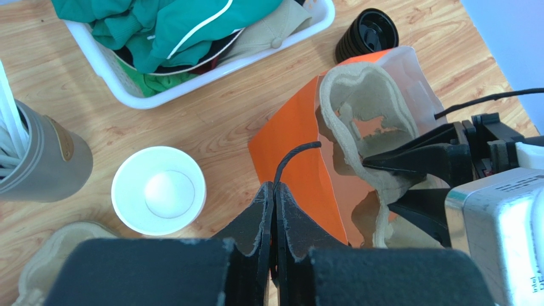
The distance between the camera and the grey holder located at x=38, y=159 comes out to 269 mm.
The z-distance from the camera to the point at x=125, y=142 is 418 mm.
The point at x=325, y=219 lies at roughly 235 mm from the camera.
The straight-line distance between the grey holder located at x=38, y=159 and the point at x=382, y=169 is 325 mm.
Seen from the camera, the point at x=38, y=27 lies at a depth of 412 mm.
